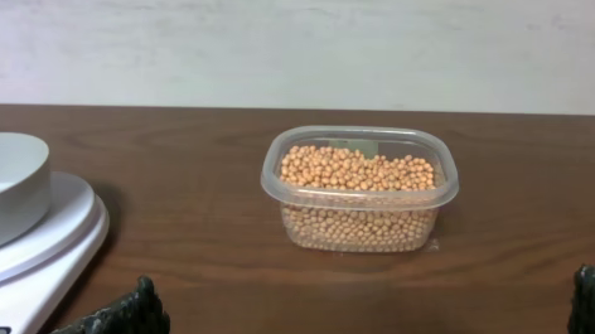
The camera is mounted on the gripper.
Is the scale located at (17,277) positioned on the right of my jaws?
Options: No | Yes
No
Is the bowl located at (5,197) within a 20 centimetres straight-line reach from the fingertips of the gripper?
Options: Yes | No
No
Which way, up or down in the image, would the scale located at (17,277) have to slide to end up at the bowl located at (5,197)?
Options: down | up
up
